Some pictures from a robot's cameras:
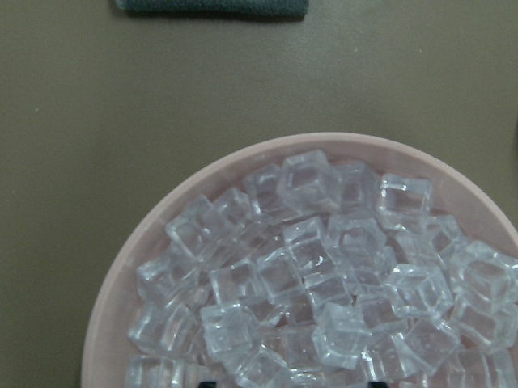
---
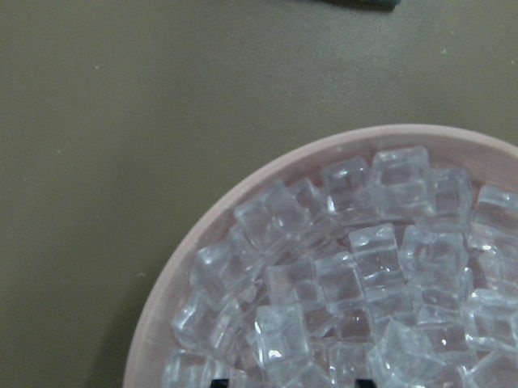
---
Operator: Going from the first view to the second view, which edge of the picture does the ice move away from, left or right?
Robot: Left.
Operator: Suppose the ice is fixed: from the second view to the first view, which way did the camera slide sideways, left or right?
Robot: Right.
